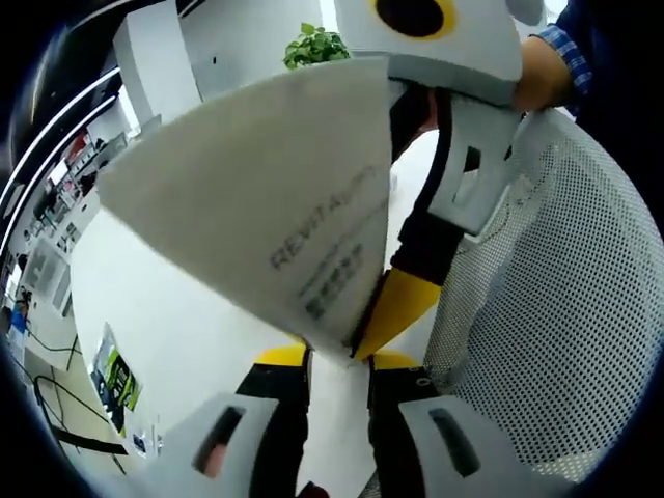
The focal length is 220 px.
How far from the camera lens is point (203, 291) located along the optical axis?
22.5 cm

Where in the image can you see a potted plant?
(316, 47)

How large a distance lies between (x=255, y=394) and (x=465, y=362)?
6.76 inches

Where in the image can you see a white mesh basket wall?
(560, 311)

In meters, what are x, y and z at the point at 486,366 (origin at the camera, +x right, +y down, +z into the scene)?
(0.123, 0.096, 0.129)

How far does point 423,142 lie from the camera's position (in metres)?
0.377

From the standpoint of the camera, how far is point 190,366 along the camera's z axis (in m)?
0.168

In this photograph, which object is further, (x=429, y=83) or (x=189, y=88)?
(x=189, y=88)

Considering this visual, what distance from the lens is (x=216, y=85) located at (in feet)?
7.548

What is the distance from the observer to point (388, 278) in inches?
3.09

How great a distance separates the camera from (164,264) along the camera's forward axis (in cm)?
25.8

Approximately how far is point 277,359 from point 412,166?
337mm

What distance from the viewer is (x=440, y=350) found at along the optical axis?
16.2cm

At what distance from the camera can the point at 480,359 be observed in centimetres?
13.7

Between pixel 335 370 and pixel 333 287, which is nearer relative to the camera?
pixel 333 287

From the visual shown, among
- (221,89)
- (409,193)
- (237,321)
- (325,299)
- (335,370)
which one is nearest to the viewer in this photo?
(325,299)

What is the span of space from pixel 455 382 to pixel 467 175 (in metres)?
0.168

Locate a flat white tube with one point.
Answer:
(280, 208)

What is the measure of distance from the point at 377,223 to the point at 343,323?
1.40 inches

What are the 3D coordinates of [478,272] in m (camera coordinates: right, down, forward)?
(0.145, 0.023, 0.187)
